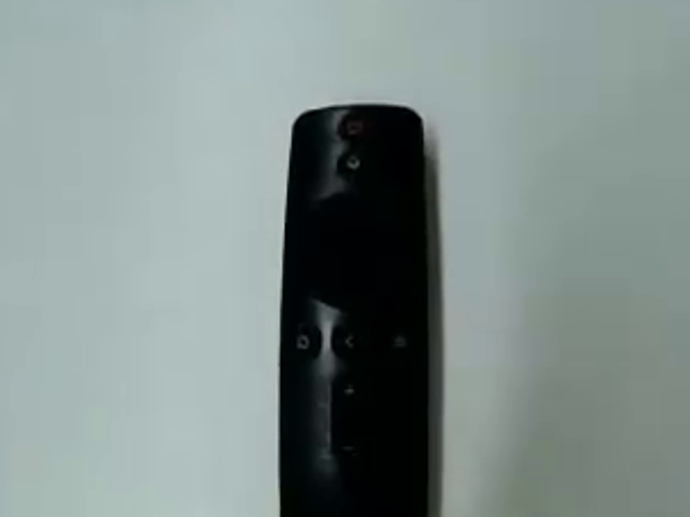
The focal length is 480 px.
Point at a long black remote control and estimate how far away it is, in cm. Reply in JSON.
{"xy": [356, 253], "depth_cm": 11.4}
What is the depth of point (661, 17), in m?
0.146
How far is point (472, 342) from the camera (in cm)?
13.4
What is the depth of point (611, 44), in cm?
14.4
